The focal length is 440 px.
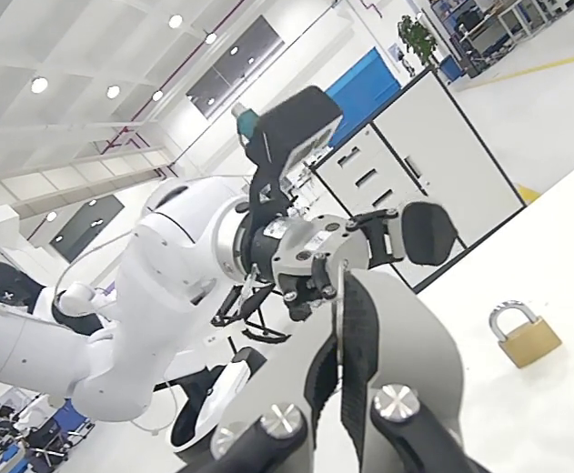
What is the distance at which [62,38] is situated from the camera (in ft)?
15.018

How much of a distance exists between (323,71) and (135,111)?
8.532 ft

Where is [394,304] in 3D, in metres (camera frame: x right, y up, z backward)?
(0.028, -0.016, -0.106)

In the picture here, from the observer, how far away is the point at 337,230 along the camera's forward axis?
1.095 ft

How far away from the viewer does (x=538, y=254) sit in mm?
482

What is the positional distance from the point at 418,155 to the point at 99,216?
4.918 metres

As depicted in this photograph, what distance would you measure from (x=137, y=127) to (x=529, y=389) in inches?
259.72

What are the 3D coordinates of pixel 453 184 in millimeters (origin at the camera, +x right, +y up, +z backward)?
(798, 252, -2051)

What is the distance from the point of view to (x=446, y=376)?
0.309 ft

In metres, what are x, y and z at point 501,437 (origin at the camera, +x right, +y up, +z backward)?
(0.171, -0.156, -0.311)

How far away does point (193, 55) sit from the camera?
20.428 ft

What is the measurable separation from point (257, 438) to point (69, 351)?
517 millimetres

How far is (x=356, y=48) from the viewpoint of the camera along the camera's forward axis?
5.943 m

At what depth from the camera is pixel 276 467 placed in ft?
0.250

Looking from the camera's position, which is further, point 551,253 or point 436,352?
point 551,253

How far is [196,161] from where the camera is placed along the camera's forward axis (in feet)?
19.804

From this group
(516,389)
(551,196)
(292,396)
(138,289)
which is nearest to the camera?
(292,396)

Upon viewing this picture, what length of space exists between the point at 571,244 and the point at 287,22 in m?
6.302

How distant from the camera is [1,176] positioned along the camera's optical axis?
17.477ft

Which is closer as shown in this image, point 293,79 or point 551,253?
point 551,253

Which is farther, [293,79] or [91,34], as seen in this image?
[293,79]

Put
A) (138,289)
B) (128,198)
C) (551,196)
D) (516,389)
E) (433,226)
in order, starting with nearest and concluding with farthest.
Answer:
(433,226) → (516,389) → (138,289) → (551,196) → (128,198)

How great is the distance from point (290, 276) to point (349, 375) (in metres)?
0.213
